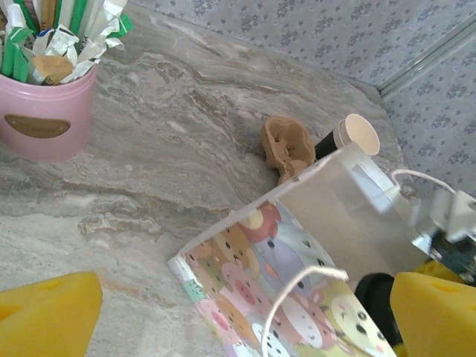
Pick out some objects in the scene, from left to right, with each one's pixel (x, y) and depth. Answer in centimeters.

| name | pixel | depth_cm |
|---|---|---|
| pink bucket | [38, 123] | 30.2 |
| cartoon animal gift bag | [233, 272] | 28.5 |
| paper cup | [355, 129] | 53.3 |

